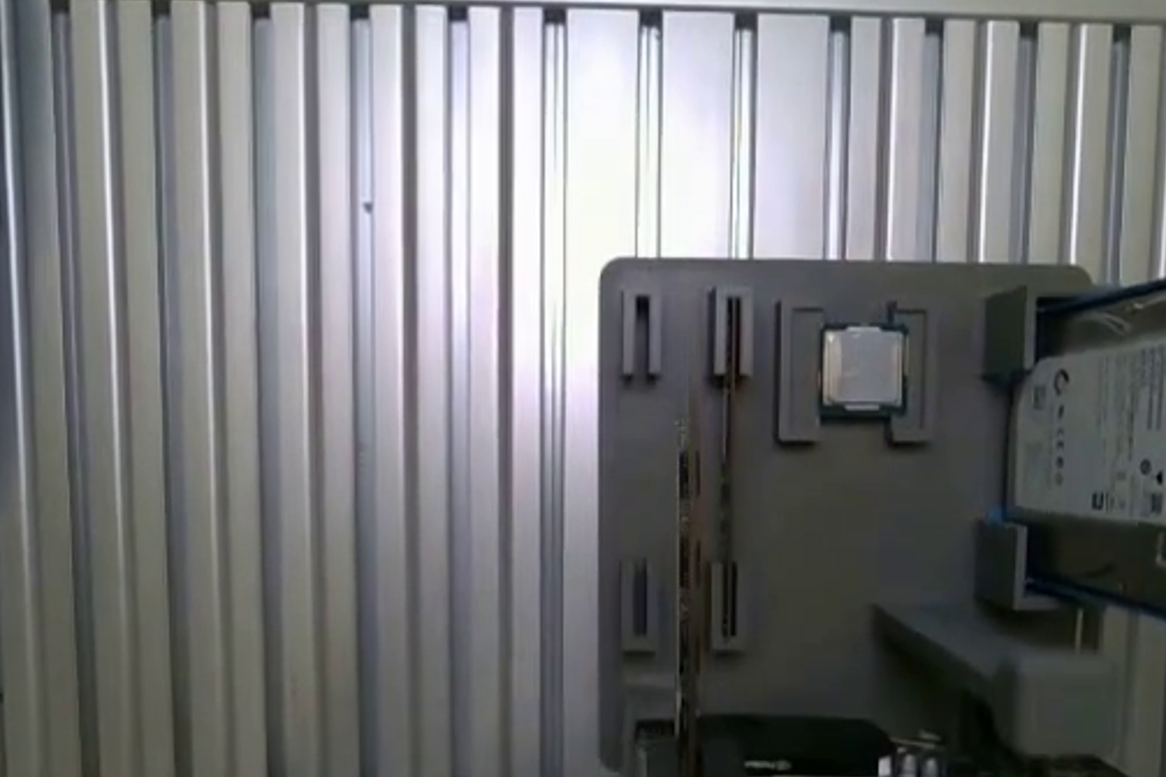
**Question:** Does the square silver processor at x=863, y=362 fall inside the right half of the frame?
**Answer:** Yes

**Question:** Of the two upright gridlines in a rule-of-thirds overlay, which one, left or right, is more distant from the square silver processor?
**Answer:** Left

